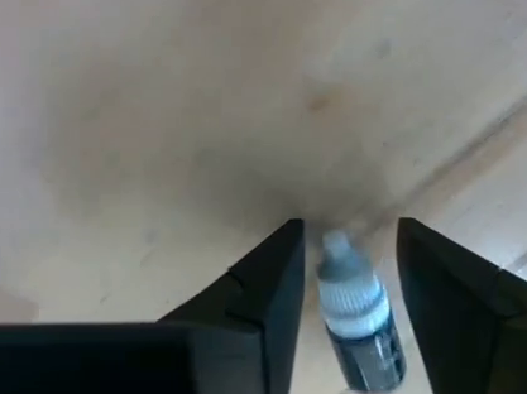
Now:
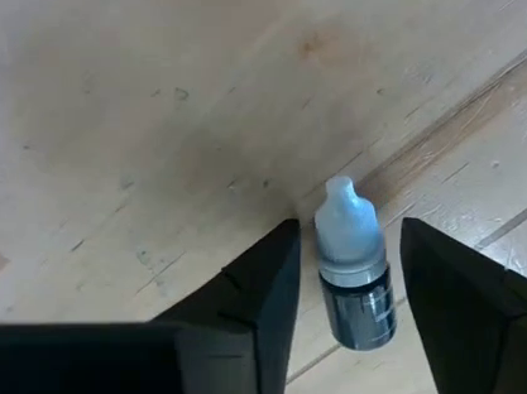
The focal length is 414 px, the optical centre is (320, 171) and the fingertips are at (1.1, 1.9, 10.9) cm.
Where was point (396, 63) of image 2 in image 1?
[397, 117]
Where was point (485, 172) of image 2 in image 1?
[491, 213]
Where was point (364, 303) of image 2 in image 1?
[372, 352]
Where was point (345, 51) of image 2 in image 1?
[350, 107]
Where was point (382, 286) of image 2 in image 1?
[386, 332]
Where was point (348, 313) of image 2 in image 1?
[356, 357]
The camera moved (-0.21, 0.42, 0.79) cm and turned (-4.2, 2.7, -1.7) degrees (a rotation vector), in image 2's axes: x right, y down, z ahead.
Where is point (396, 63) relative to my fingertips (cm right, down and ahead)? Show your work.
In image 1: (397, 117)
Lens distortion: small
Without the rotation = (397, 117) rotated by (4.2, -2.7, 1.7) degrees = (380, 88)
Shift in y = 88 - 63 = 25 px
Pixels from centre = 88 - 171 = -83 px
Depth = (focal length · move down - pixels from centre · move ahead) / shift = (414 · 0.42 - (-83) · 0.79) / 25 = (173.88 - (-65.57)) / 25 = 239.45 / 25 = 9.6 cm
Right of the camera = (x - centre x) · depth / focal length = (396 - 320) · 9.6 / 414 = 1.8 cm
Down from the camera = (y - centre y) · depth / focal length = (63 - 171) · 9.6 / 414 = -2.5 cm
Offset = (right, down, depth) - fingertips = (1.8, -2.5, 9.6) - (1.1, 1.9, 10.9) = (0.7, -4.4, -1.3) cm
Between the fingers? no
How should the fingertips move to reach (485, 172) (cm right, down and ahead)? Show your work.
In image 1: (491, 213)
Lens distortion: small
Without the rotation = (491, 213) rotated by (4.2, -2.7, 1.7) degrees = (467, 187)
Shift in x = 467 - 485 = -18 px
Pixels from centre = 467 - 320 = 147 px
Depth = (focal length · move right - pixels from centre · move ahead) / shift = (414 · (-0.21) - 147 · 0.79) / (-18) = (-86.94 - 116.13) / (-18) = -203.07 / (-18) = 11.3 cm
Right of the camera = (x - centre x) · depth / focal length = (485 - 320) · 11.3 / 414 = 4.5 cm
Down from the camera = (y - centre y) · depth / focal length = (172 - 171) · 11.3 / 414 = 0.0 cm
Offset = (right, down, depth) - fingertips = (4.5, 0.0, 11.3) - (1.1, 1.9, 10.9) = (3.4, -1.9, 0.4) cm
Between the fingers? maybe
